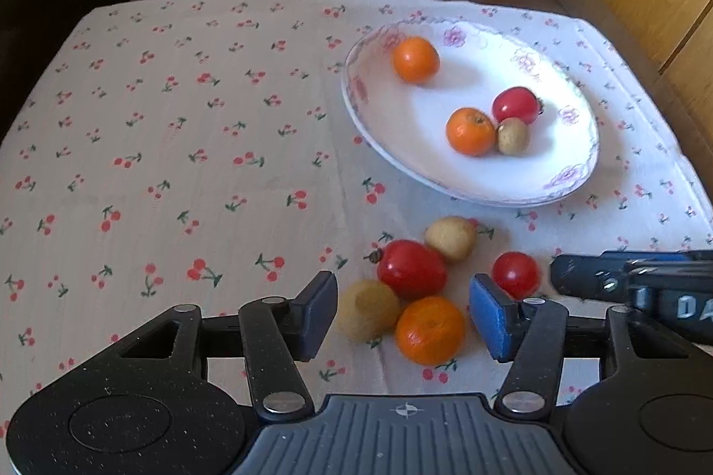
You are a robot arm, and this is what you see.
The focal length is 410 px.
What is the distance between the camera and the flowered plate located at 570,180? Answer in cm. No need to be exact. Approx. 25 cm
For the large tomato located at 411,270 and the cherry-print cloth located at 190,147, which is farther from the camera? The cherry-print cloth
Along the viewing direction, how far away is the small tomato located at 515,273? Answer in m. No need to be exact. Approx. 0.21 m
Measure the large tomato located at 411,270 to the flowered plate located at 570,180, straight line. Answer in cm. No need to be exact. Approx. 12 cm
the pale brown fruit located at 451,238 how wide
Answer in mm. Approx. 26 mm
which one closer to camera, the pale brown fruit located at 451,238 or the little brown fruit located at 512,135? The pale brown fruit
